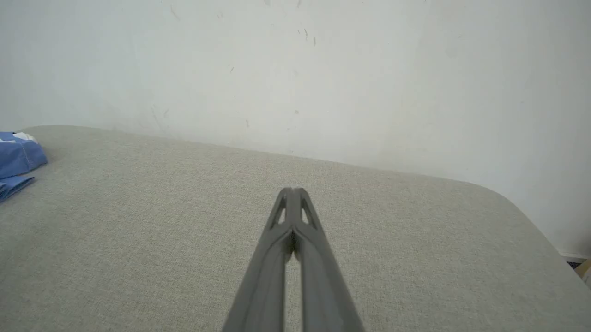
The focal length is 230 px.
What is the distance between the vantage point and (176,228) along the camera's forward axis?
0.866 ft

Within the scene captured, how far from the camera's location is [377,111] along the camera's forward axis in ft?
1.66

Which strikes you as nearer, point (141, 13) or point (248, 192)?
point (248, 192)

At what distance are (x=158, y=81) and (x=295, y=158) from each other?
1.336ft

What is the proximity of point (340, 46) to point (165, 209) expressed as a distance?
0.41 metres

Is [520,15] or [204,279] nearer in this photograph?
[204,279]

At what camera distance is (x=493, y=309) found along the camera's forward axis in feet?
0.71

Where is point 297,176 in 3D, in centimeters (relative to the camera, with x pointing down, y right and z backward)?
(1.8, 0.6, -38.0)

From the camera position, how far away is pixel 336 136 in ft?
1.83

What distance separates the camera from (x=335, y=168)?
42.6cm

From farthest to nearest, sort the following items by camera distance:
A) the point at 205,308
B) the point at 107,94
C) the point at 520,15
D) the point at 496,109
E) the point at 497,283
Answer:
the point at 107,94
the point at 496,109
the point at 520,15
the point at 497,283
the point at 205,308

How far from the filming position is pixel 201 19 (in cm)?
46.0

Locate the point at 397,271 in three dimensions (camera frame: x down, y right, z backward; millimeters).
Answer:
(114, 112, -245)

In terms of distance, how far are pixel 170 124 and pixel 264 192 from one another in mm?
443

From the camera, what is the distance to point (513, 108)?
1.473 feet

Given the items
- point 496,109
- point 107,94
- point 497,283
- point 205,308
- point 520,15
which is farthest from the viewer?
point 107,94

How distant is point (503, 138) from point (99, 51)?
96.3 centimetres

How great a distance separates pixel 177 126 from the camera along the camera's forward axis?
2.054ft

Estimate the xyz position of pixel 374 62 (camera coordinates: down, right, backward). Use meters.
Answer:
(-0.206, 0.160, -0.450)

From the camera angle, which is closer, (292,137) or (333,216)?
(333,216)

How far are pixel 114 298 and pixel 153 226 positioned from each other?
0.08 meters

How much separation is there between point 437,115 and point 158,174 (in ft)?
1.80

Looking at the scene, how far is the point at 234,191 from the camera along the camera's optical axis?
329mm
